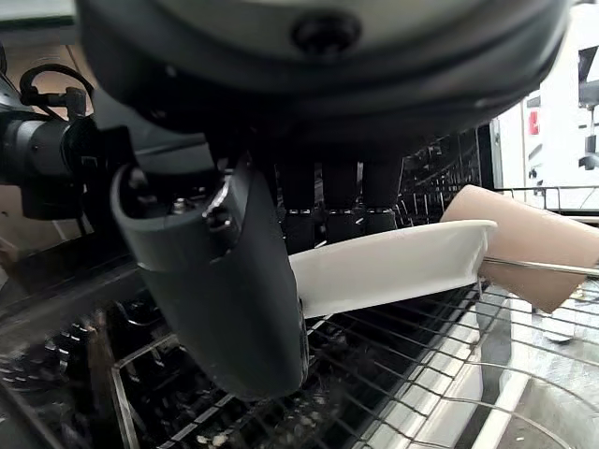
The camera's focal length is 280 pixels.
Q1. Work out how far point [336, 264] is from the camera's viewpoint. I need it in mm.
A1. 122 mm

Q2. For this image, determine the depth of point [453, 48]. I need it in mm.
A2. 43 mm

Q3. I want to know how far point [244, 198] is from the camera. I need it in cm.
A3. 5.9 cm

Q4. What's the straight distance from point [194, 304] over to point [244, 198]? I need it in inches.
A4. 1.0 in

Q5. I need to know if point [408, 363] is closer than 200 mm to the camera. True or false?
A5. False

